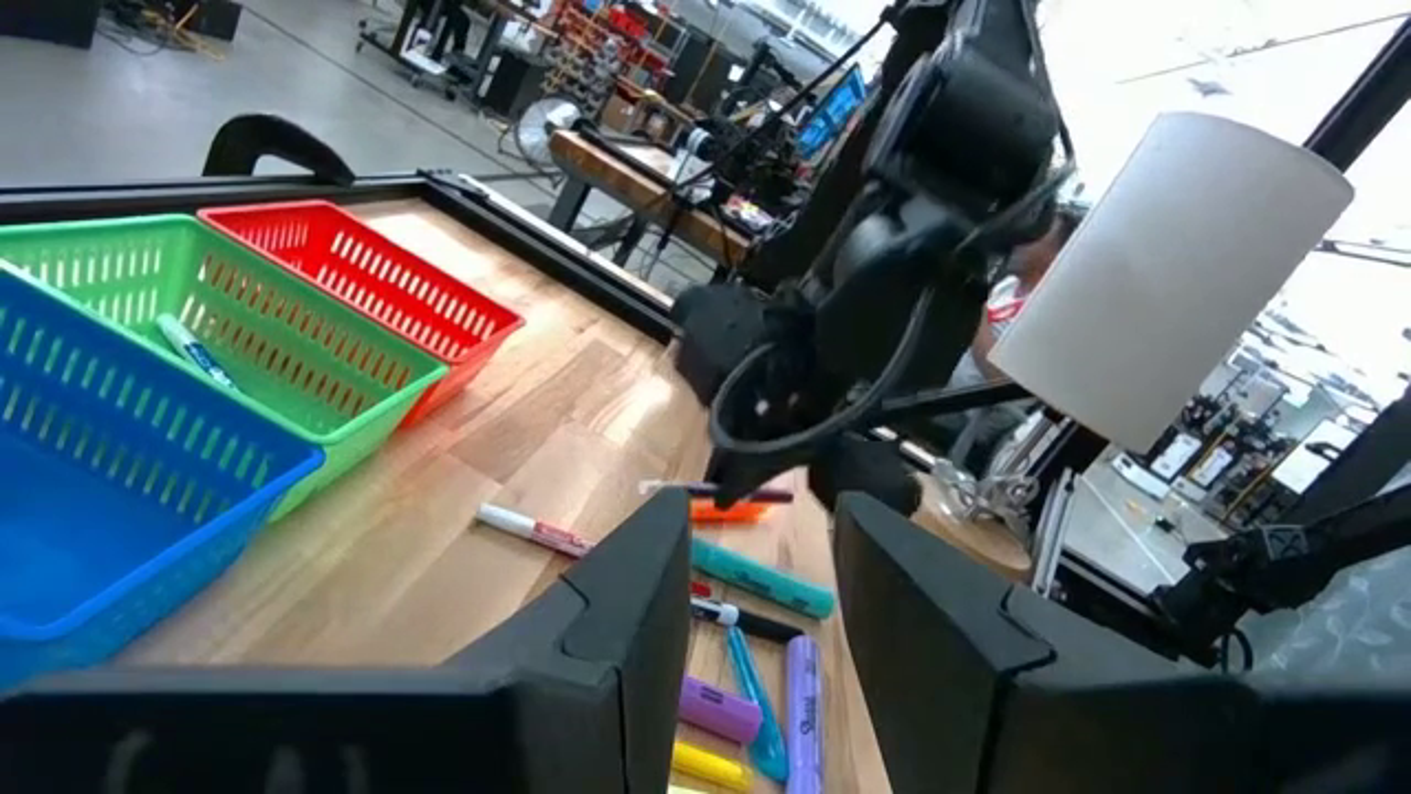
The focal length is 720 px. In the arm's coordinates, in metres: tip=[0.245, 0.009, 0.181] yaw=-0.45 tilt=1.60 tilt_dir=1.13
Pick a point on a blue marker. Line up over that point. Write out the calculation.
Blue marker: at (766, 748)
Spot straight below the gripper: below the image
Error right in the image ≈ 0.114 m
Error up in the image ≈ 0.164 m
Image right, in the arm's axes = (cos(yaw), sin(yaw)) = (cos(-0.45), sin(-0.45)) = (0.900, -0.435)
Image up, in the arm's axes = (-sin(yaw), cos(yaw)) = (0.435, 0.900)
Move = error right · image right + error up · image up = 0.114 · (0.900, -0.435) + 0.164 · (0.435, 0.900) = (0.174, 0.098) m
New position = tip + move = (0.245, 0.009) + (0.174, 0.098) = (0.419, 0.107) m
Distance to move = √(0.174² + 0.098²) = 0.200 m
Lined up to begin with (within 0.02 m)? 0.200 ≥ 0.02, so no
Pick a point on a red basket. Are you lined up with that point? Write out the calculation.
Red basket: at (300, 232)
Spot straight below the gripper: below the image
Error right in the image ≈ -0.239 m
Error up in the image ≈ 0.357 m
Image right, in the arm's axes = (cos(yaw), sin(yaw)) = (cos(-0.45), sin(-0.45)) = (0.900, -0.435)
Image up, in the arm's axes = (-sin(yaw), cos(yaw)) = (0.435, 0.900)
Move = error right · image right + error up · image up = -0.239 · (0.900, -0.435) + 0.357 · (0.435, 0.900) = (-0.060, 0.425) m
New position = tip + move = (0.245, 0.009) + (-0.060, 0.425) = (0.185, 0.434) m
Distance to move = √((-0.060)² + 0.425²) = 0.429 m
Lined up (within 0.02 m)? 0.429 ≥ 0.02, so no
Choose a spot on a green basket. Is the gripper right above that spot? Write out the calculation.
Green basket: at (331, 376)
Spot straight below the gripper: below the image
Error right in the image ≈ -0.154 m
Error up in the image ≈ 0.257 m
Image right, in the arm's axes = (cos(yaw), sin(yaw)) = (cos(-0.45), sin(-0.45)) = (0.900, -0.435)
Image up, in the arm's axes = (-sin(yaw), cos(yaw)) = (0.435, 0.900)
Move = error right · image right + error up · image up = -0.154 · (0.900, -0.435) + 0.257 · (0.435, 0.900) = (-0.027, 0.298) m
New position = tip + move = (0.245, 0.009) + (-0.027, 0.298) = (0.218, 0.307) m
Distance to move = √((-0.027)² + 0.298²) = 0.299 m
Lined up (within 0.02 m)? 0.299 ≥ 0.02, so no
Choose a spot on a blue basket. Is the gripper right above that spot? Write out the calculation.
Blue basket: at (148, 470)
Spot straight below the gripper: below the image
Error right in the image ≈ -0.165 m
Error up in the image ≈ 0.148 m
Image right, in the arm's axes = (cos(yaw), sin(yaw)) = (cos(-0.45), sin(-0.45)) = (0.900, -0.435)
Image up, in the arm's axes = (-sin(yaw), cos(yaw)) = (0.435, 0.900)
Move = error right · image right + error up · image up = -0.165 · (0.900, -0.435) + 0.148 · (0.435, 0.900) = (-0.084, 0.205) m
New position = tip + move = (0.245, 0.009) + (-0.084, 0.205) = (0.161, 0.214) m
Distance to move = √((-0.084)² + 0.205²) = 0.222 m
Lined up (within 0.02 m)? 0.222 ≥ 0.02, so no
